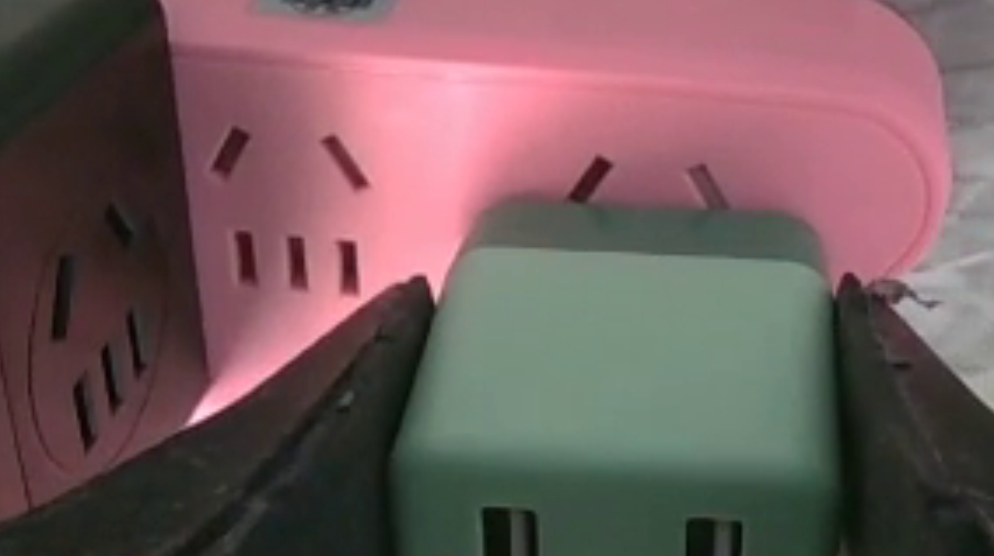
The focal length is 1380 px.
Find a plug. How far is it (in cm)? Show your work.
Position in the image: (617, 449)
Opposite edges: (403, 422), (833, 443)
Apparent span = sqrt((833 - 403)**2 + (443 - 422)**2) = 431 px
True span ~ 3.8 cm
Distance = focal length * true span / apparent span = 1380 * 3.8 / 431 = 12.2 cm
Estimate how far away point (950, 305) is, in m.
0.207
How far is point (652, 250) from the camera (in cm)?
14.7
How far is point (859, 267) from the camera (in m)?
0.160
